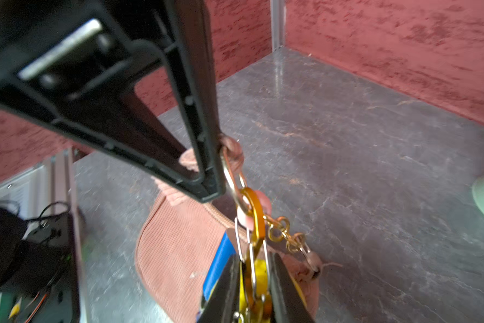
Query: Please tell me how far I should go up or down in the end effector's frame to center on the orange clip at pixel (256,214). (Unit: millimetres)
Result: 26 up
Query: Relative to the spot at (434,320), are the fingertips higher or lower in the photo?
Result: higher
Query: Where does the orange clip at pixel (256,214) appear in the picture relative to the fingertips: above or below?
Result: above
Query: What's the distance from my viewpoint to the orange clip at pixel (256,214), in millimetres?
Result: 89
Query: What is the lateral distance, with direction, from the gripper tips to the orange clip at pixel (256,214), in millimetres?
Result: 2 to the right
